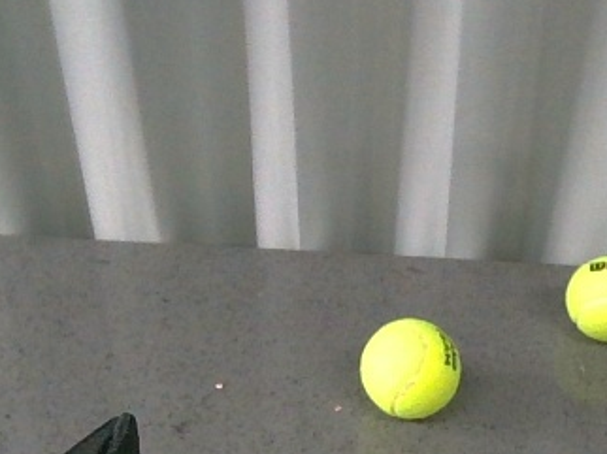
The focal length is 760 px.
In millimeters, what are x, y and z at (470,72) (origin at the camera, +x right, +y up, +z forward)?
(135, 124, 609)

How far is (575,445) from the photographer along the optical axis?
472 millimetres

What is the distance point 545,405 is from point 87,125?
0.444 metres

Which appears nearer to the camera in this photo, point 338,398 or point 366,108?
point 338,398

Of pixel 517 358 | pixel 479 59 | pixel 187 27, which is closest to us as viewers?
pixel 517 358

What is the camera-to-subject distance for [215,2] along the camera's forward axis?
63.5 centimetres

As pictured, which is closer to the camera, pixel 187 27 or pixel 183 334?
pixel 183 334

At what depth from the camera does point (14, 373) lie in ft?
1.775

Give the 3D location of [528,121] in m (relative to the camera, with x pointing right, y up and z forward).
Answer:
(0.197, 0.092, 0.649)

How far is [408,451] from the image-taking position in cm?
46.8

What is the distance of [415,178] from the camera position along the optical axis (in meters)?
0.670

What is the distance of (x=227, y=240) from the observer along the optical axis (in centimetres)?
74.8

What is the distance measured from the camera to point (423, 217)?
0.685 m

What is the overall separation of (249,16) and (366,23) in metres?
0.094

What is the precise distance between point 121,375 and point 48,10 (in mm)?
307

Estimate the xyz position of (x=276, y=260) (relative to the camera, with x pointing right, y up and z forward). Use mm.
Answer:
(-24, -32, 693)

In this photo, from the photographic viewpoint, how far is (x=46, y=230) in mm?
762

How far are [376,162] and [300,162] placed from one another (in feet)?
0.234

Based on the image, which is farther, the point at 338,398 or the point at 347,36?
the point at 347,36

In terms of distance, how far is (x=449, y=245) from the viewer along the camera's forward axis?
27.19 inches

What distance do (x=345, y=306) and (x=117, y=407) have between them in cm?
20.5

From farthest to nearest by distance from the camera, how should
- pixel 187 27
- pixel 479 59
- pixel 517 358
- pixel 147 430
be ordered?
pixel 187 27 > pixel 479 59 > pixel 517 358 > pixel 147 430

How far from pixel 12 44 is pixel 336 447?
0.443m
